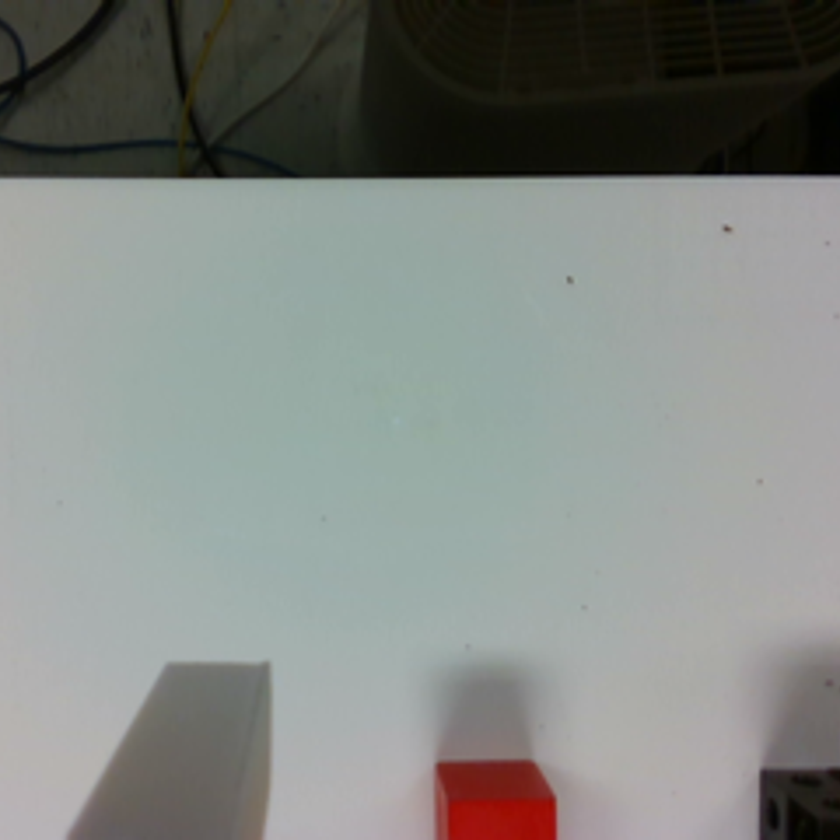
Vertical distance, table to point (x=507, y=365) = 0.0 centimeters
